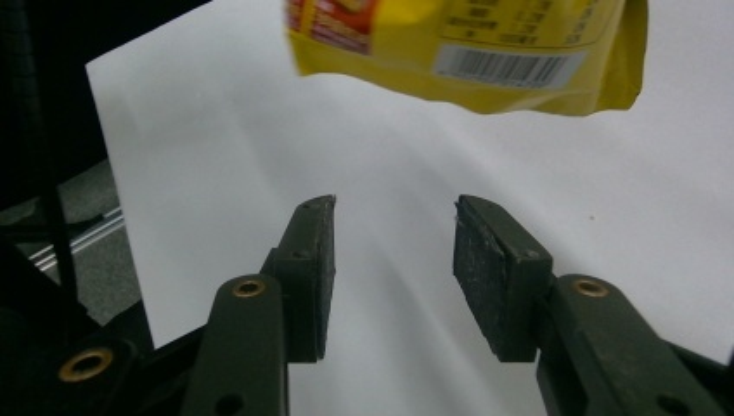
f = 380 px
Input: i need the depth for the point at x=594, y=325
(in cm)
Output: It's about 5.9 cm away.
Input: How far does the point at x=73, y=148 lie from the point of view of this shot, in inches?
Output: Around 39.4 in.
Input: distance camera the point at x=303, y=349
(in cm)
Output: Approximately 7.8 cm.
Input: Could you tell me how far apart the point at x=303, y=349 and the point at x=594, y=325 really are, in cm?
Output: It comes to 5.4 cm.
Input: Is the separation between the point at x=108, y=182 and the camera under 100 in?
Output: yes
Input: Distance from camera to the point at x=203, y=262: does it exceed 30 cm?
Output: no
